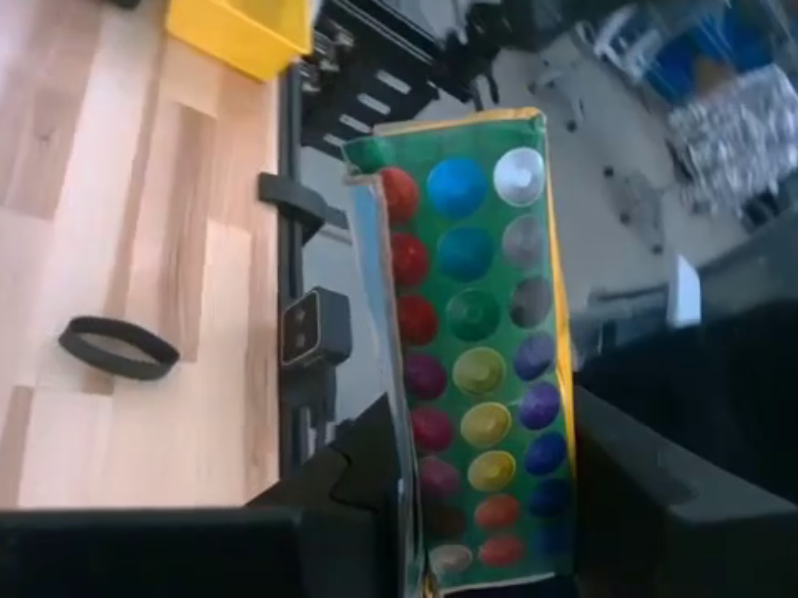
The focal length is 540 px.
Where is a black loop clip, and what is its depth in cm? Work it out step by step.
Location: (122, 331)
Opposite edges: (110, 373), (127, 322)
Apparent size = √((127 - 110)² + (373 - 322)²) = 54 px
Actual size ≈ 2.8 cm
Depth = focal length × actual size / apparent size = 540 × 2.8 / 54 = 28.0 cm
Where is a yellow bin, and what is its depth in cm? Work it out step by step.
Location: (255, 32)
Opposite edges: (183, 39), (311, 39)
Apparent size = 311 - 183 = 128 px
Actual size ≈ 10.3 cm
Depth = focal length × actual size / apparent size = 540 × 10.3 / 128 = 43.5 cm
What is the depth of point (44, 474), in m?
0.256
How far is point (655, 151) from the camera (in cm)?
438.1
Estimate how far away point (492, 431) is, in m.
0.076
